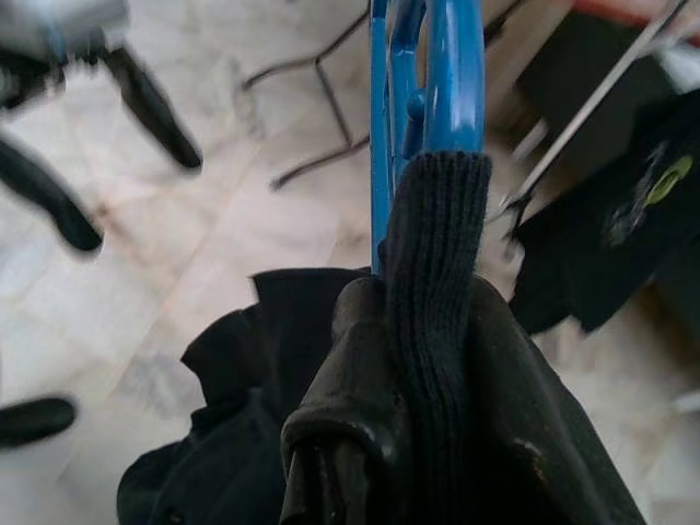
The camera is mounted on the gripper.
The distance from the camera to the surface at (212,264) is 100.3 centimeters.
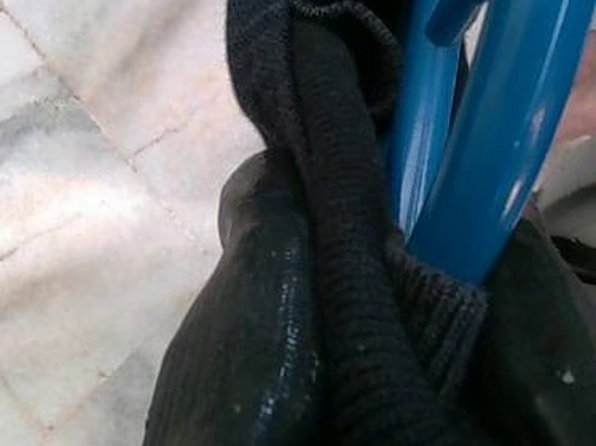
The distance from the camera to the surface at (569,222) is 39.7 centimeters.
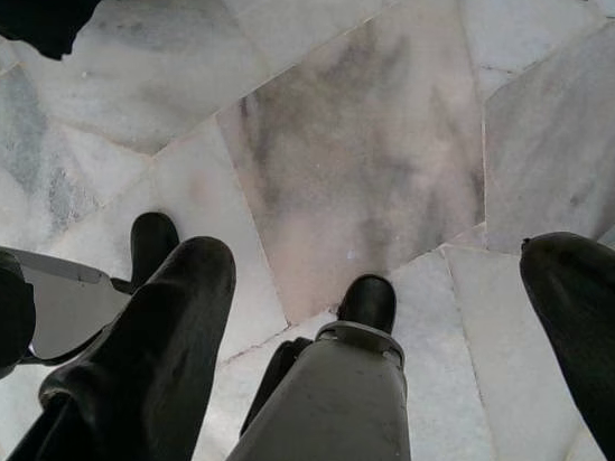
The distance from the camera to the surface at (596,54) is 57.4 centimeters.
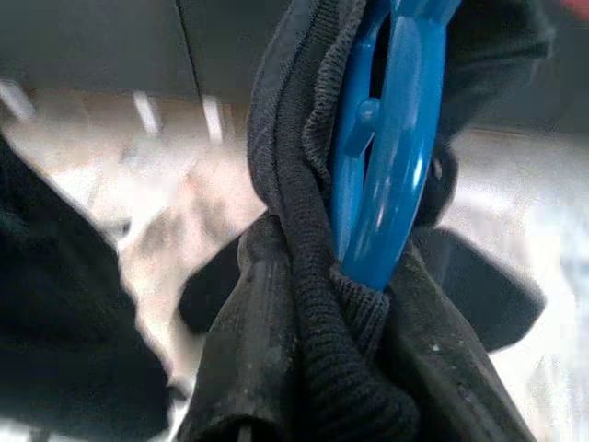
The distance from the camera to the surface at (346,71) is 8.7 centimeters.
